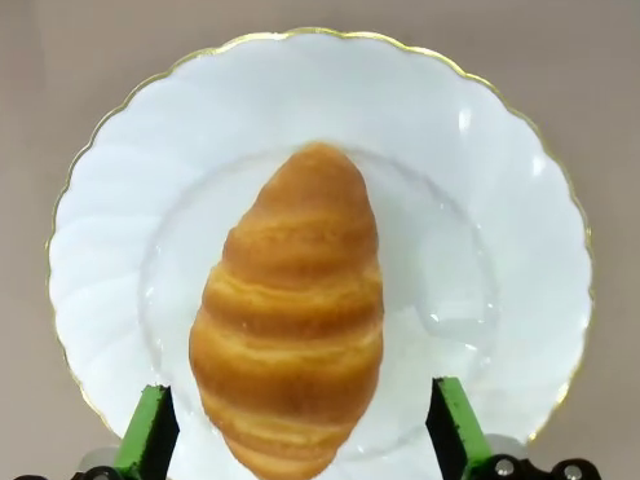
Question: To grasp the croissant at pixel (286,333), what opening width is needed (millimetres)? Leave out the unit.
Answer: 63

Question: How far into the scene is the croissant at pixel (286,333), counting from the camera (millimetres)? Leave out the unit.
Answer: 142

